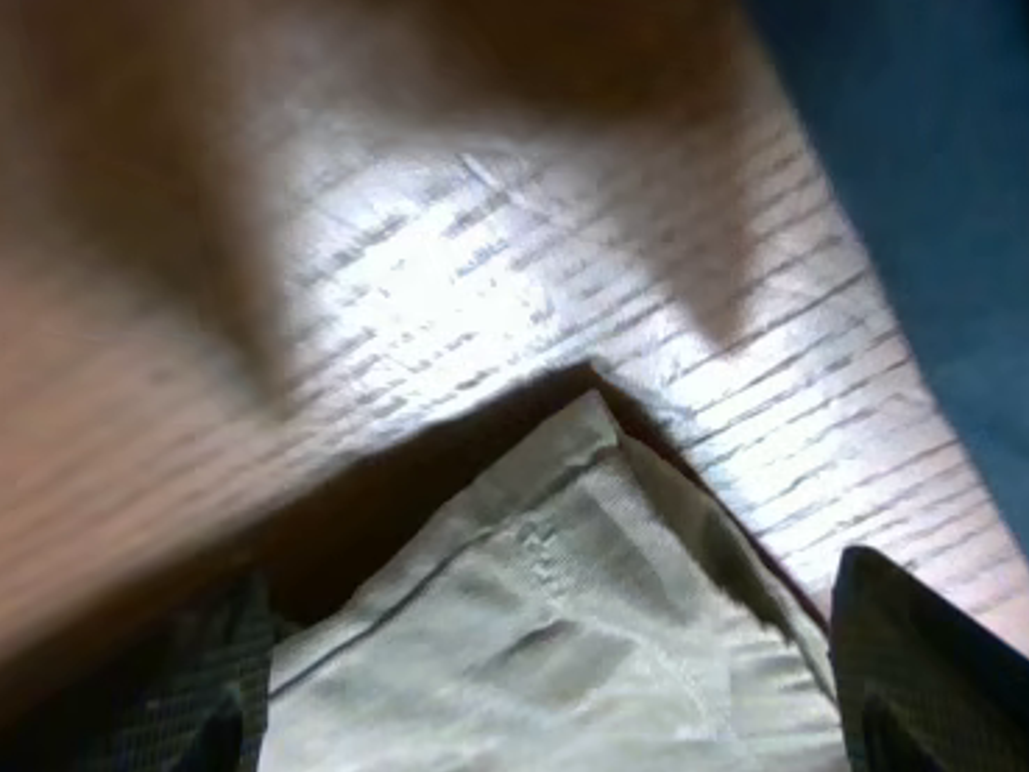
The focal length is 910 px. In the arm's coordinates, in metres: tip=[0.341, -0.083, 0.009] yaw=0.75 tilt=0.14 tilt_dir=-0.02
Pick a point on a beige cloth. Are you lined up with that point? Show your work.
Beige cloth: pixel (573, 656)
Spot straight below the gripper: (533, 548)
Offset right in the picture ≈ 0.006 m
Offset up in the picture ≈ -0.022 m
Picture right, in the arm's axes = (cos(yaw), sin(yaw)) = (cos(0.75), sin(0.75)) = (0.732, 0.682)
Picture up, in the arm's axes = (-sin(yaw), cos(yaw)) = (-0.682, 0.732)
Move = offset right × picture right + offset up × picture up = 0.006 × (0.732, 0.682) + (-0.022) × (-0.682, 0.732) = (0.019, -0.012) m
Goal = tip + move = (0.341, -0.083) + (0.019, -0.012) = (0.360, -0.095) m
Length of the move = √(0.019² + (-0.012)²) = 0.022 m
Lined up (within 0.02 m)? 0.022 ≥ 0.02, so no
